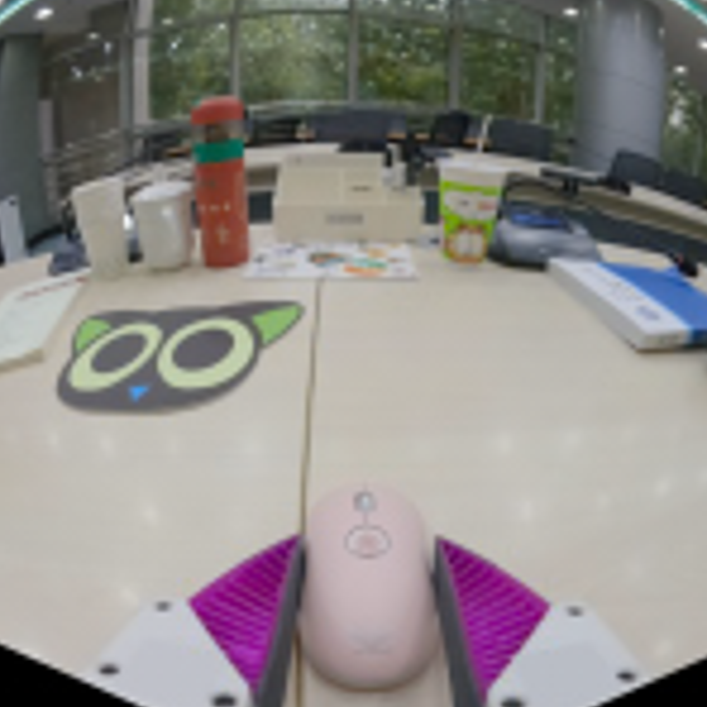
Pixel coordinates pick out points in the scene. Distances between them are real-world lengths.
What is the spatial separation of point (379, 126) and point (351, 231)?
6.726 feet

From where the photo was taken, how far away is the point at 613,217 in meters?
1.609

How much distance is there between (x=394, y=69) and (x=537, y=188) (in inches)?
152.76

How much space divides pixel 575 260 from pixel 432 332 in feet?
0.994

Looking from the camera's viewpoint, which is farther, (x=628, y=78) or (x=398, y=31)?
(x=398, y=31)

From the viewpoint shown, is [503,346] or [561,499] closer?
[561,499]

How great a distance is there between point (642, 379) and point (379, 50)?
5.289 m

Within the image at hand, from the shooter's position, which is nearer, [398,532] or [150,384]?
[398,532]

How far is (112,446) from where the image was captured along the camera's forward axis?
0.249 m

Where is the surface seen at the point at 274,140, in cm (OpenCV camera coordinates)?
(-52.2, -140.2, 246.0)

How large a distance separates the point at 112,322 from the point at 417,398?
330 millimetres

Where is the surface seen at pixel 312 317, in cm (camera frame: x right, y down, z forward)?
(-3.9, -3.5, 39.8)

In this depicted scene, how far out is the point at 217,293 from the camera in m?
0.447

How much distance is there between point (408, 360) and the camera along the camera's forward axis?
34.0 centimetres

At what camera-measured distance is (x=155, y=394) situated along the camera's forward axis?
0.296 metres

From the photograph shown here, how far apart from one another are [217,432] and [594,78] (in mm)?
4526

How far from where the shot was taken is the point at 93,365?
32.9 cm

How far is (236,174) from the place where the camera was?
1.519 ft

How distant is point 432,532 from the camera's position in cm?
20.3

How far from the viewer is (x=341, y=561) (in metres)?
0.145

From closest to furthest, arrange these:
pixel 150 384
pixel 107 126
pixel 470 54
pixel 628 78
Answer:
pixel 150 384 < pixel 628 78 < pixel 107 126 < pixel 470 54

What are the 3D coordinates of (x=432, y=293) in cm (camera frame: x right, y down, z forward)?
(8.6, -6.6, 44.9)

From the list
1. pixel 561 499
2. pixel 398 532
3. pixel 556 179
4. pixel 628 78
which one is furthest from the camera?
pixel 628 78
